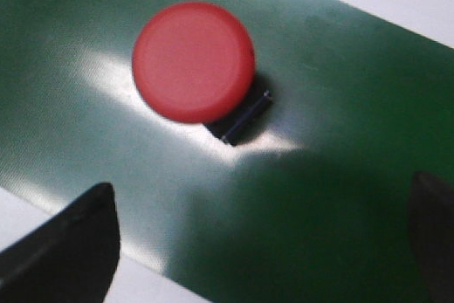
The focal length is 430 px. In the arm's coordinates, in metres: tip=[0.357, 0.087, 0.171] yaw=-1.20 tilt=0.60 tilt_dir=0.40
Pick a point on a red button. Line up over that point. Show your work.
Red button: at (193, 58)
Where the gripper would land: (272, 206)
Error right in the picture ~ -0.021 m
Error up in the picture ~ 0.043 m
Picture right, in the arm's axes = (cos(yaw), sin(yaw)) = (cos(-1.20), sin(-1.20)) = (0.362, -0.932)
Picture up, in the arm's axes = (-sin(yaw), cos(yaw)) = (0.932, 0.362)
Move = error right * picture right + error up * picture up = -0.021 * (0.362, -0.932) + 0.043 * (0.932, 0.362) = (0.032, 0.035) m
New position = tip + move = (0.357, 0.087) + (0.032, 0.035) = (0.389, 0.122) m
Distance to move = sqrt(0.032**2 + 0.035**2) = 0.047 m
Lined up to begin with (within 0.02 m)? 0.047 >= 0.02, so no
